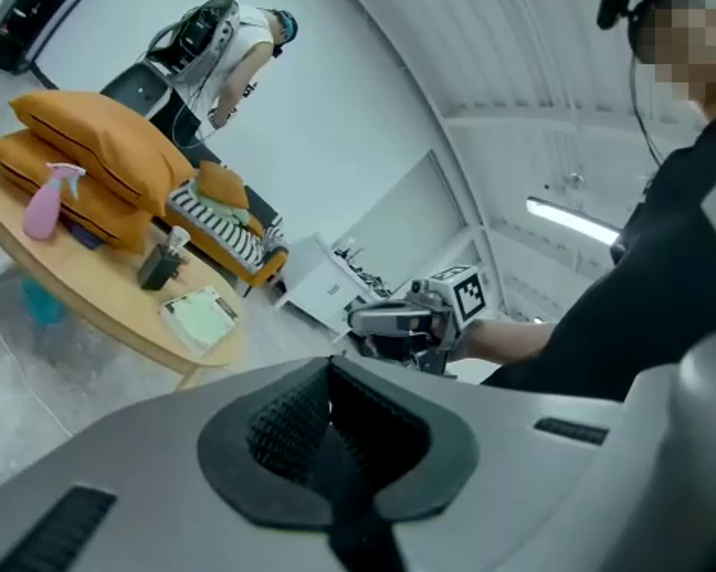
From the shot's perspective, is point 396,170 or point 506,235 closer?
point 396,170

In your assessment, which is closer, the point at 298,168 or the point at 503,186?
the point at 298,168

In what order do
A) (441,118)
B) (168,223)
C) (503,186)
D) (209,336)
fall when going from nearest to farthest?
1. (209,336)
2. (168,223)
3. (441,118)
4. (503,186)

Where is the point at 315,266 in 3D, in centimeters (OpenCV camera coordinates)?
(-40.1, -18.4, 213.8)

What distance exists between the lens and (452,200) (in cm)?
318.5

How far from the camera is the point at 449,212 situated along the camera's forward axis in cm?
328.8

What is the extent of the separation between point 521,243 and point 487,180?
3.254ft

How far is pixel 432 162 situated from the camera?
8.836 feet

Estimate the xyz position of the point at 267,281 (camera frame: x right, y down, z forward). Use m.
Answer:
(-1.013, -0.036, 2.487)

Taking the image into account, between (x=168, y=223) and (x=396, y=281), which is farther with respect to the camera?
(x=396, y=281)

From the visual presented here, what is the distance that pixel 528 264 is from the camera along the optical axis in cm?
336.0

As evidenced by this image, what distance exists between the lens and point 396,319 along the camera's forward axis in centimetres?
27.7

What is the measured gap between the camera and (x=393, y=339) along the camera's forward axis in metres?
0.31

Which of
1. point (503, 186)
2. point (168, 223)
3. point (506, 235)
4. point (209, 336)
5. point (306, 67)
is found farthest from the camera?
point (506, 235)

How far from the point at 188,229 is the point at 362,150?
72.14 inches

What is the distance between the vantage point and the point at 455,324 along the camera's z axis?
27.8cm

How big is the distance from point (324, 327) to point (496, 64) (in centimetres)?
330.3

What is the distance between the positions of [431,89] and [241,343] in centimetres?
280.3

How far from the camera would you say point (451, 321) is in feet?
0.90

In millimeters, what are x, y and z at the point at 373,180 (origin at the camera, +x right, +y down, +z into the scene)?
(188, -1163, 2398)

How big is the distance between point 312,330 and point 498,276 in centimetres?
374.8

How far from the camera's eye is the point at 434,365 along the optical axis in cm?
31.3

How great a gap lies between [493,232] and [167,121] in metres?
3.96
